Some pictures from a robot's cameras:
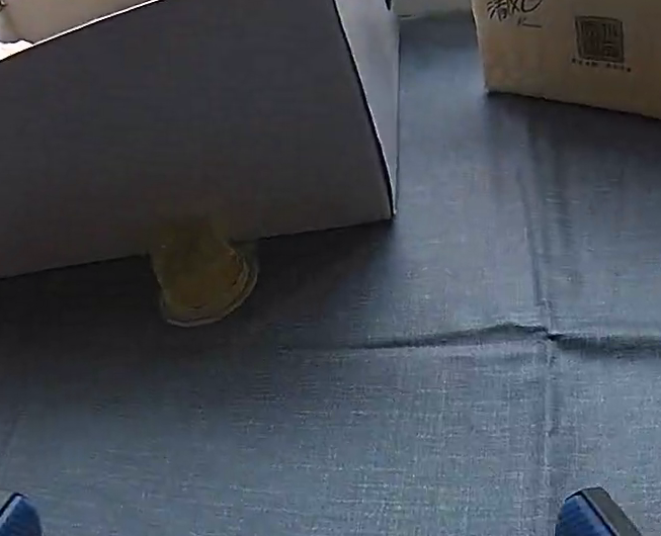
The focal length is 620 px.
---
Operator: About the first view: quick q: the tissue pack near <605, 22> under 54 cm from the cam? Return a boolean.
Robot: true
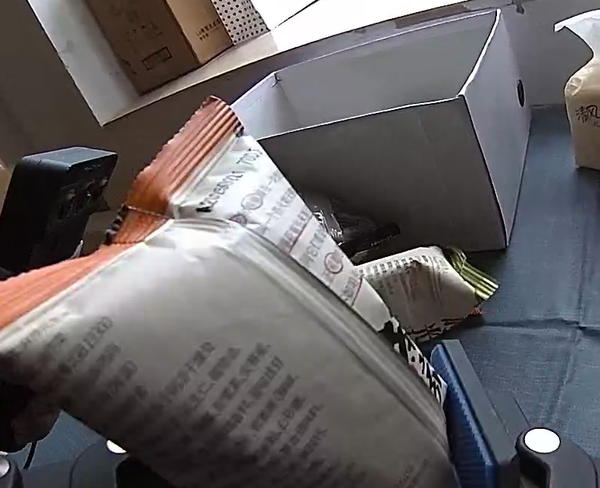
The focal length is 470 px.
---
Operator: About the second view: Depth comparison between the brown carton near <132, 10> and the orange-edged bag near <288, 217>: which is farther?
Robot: brown carton
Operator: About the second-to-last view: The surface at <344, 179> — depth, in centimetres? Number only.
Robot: 25.6
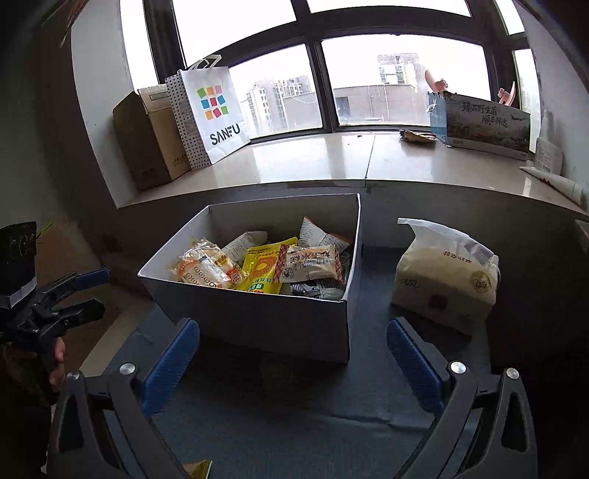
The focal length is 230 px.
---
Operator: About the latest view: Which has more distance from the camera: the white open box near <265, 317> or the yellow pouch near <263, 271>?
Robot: yellow pouch
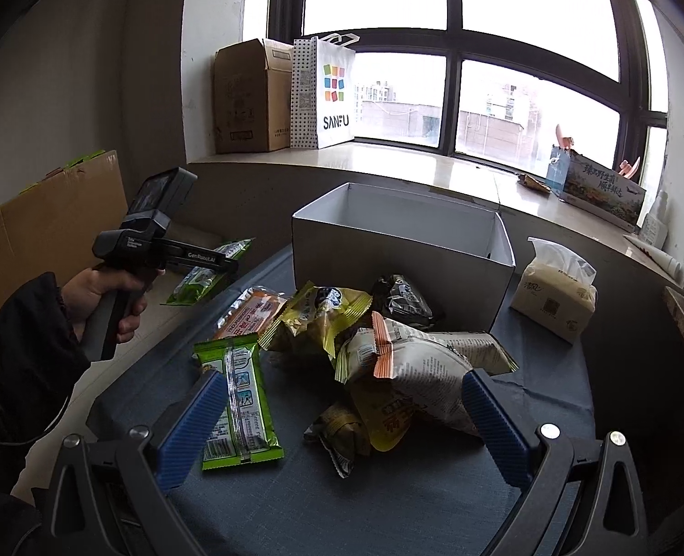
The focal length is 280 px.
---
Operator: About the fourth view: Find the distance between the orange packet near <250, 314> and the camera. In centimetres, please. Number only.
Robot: 36.2
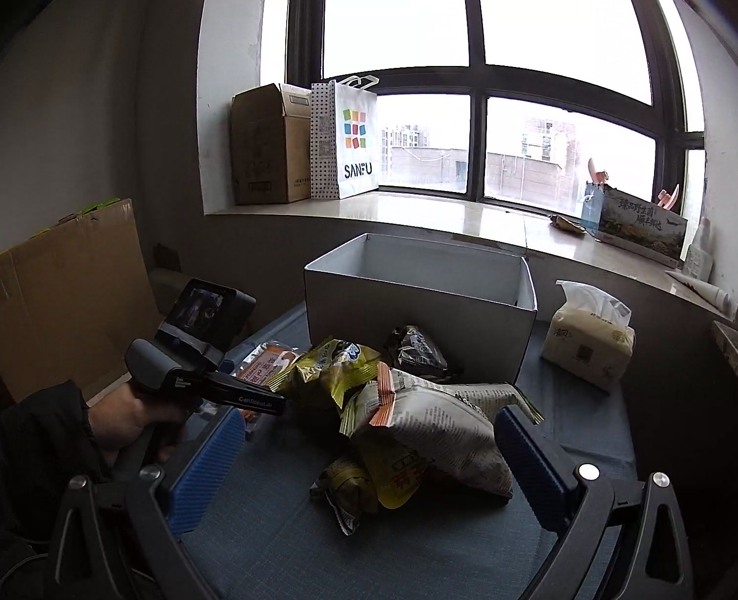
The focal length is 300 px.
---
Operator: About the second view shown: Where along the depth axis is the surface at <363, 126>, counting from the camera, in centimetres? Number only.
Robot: 29.7
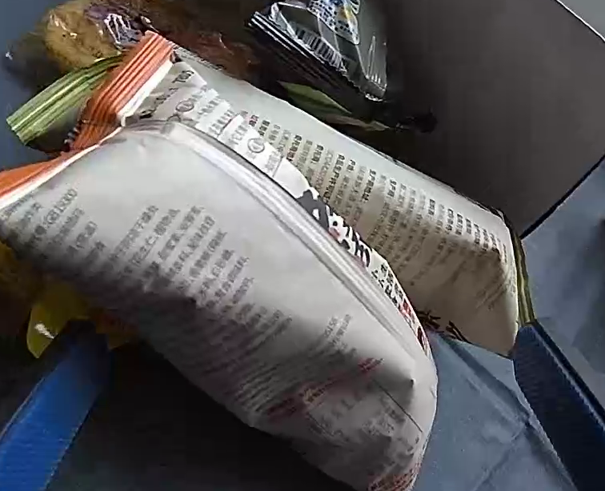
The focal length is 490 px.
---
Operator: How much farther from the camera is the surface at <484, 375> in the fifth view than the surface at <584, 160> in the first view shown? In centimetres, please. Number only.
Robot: 7.7
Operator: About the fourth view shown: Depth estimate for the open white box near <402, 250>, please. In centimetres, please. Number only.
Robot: 32.9
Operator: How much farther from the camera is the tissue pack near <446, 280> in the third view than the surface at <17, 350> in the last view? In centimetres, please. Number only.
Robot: 5.9
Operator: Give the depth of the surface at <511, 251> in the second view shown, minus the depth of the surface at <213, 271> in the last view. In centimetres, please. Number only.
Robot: 20.5
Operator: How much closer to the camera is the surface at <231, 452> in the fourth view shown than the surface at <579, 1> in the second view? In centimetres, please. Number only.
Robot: 13.5
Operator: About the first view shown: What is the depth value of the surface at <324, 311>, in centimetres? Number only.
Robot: 24.3
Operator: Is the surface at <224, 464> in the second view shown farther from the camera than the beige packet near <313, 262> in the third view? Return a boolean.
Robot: false
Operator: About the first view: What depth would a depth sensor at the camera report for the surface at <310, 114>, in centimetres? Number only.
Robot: 23.5
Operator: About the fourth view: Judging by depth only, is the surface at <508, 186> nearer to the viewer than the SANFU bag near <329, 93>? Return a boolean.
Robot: true
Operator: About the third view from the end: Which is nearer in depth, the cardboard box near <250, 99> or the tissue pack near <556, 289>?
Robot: tissue pack
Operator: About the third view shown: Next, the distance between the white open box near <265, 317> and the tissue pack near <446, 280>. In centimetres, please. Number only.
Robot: 20.6
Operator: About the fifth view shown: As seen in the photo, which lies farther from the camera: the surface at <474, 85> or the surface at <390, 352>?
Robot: surface at <474, 85>
